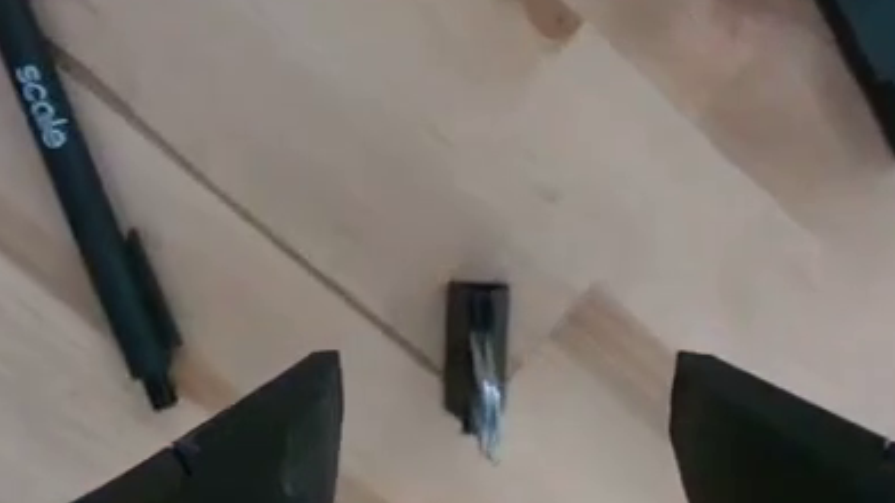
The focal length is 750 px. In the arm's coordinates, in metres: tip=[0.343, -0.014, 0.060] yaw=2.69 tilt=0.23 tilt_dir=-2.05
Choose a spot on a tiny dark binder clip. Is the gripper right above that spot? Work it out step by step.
Tiny dark binder clip: pixel (478, 350)
Where the gripper would land: (495, 303)
Error right in the image ≈ -0.005 m
Error up in the image ≈ -0.011 m
Image right, in the arm's axes = (cos(yaw), sin(yaw)) = (cos(2.69), sin(2.69)) = (-0.900, 0.436)
Image up, in the arm's axes = (-sin(yaw), cos(yaw)) = (-0.436, -0.900)
Move = error right × image right + error up × image up = -0.005 × (-0.900, 0.436) + (-0.011) × (-0.436, -0.900) = (0.009, 0.008) m
Goal = tip + move = (0.343, -0.014) + (0.009, 0.008) = (0.352, -0.006) m
Distance to move = √(0.009² + 0.008²) = 0.012 m
Lined up (within 0.02 m)? 0.012 < 0.02, so yes
